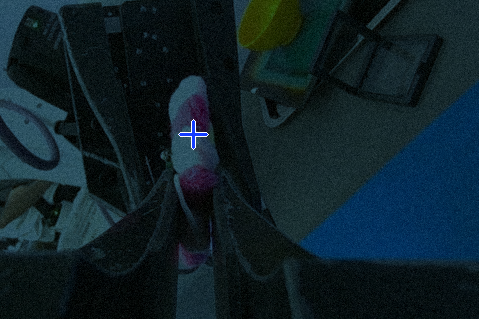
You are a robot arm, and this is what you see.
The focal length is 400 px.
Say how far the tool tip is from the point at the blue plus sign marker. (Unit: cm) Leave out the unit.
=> 3.1
